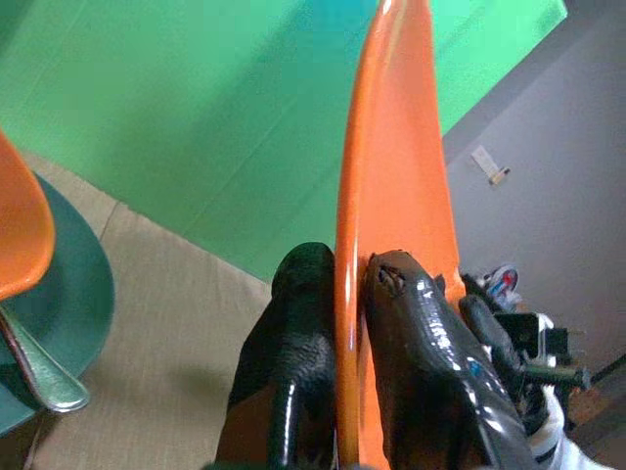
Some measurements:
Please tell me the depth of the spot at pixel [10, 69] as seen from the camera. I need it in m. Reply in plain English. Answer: The spot at pixel [10, 69] lies at roughly 0.321 m from the camera.
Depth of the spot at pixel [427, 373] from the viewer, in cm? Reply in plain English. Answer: The spot at pixel [427, 373] has a depth from the camera of 6.0 cm.
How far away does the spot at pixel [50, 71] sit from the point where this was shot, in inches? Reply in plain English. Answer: The camera is separated from the spot at pixel [50, 71] by 13.0 in.
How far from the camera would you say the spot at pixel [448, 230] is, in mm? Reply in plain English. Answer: In this image, the depth of the spot at pixel [448, 230] is roughly 221 mm.
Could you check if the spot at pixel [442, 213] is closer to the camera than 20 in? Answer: Yes
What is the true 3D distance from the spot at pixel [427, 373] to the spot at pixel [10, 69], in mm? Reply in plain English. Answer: The spot at pixel [10, 69] lies at a distance from the spot at pixel [427, 373] of about 407 mm.
